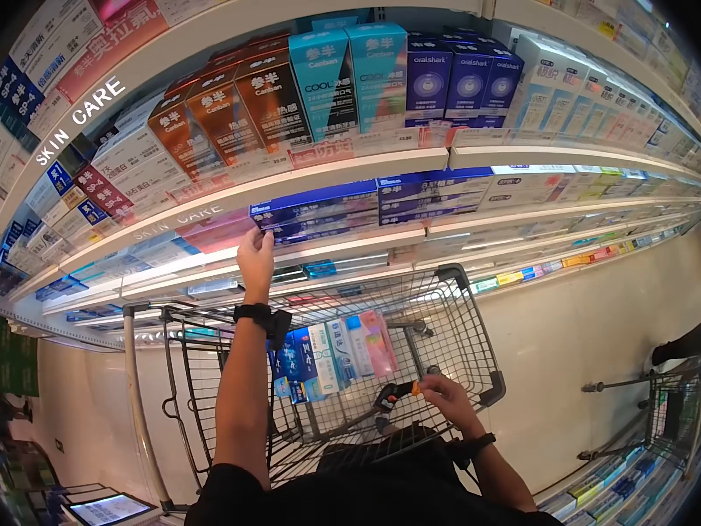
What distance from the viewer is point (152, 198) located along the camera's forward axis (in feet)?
1.070

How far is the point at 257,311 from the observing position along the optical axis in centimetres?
40.8

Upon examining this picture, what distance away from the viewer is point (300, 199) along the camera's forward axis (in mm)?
434

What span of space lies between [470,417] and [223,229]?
0.626 metres

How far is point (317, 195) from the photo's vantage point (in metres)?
0.432

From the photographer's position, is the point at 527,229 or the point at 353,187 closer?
the point at 353,187

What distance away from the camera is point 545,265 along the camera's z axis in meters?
1.147

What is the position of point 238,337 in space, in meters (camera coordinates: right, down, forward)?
(-0.165, 0.109, 0.362)

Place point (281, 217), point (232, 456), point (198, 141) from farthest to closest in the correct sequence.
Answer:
point (281, 217) → point (198, 141) → point (232, 456)

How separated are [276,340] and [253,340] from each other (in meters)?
0.067

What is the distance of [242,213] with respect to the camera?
1.652 ft

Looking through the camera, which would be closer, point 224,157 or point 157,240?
point 224,157

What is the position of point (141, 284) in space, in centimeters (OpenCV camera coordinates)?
(-57.0, 5.3, 57.2)

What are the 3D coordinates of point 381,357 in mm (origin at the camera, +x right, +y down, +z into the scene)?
(89, 270, 738)

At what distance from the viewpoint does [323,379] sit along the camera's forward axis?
0.719 metres

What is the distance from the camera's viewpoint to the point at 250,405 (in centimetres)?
31.1

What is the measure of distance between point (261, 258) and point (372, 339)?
444mm

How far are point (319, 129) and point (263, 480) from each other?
0.426m

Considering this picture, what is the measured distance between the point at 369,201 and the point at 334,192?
66mm

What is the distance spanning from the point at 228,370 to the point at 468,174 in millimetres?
500

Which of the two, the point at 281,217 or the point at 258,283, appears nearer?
the point at 258,283

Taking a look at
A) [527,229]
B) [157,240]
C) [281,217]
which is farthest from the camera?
[527,229]

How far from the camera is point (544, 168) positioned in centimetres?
43.3
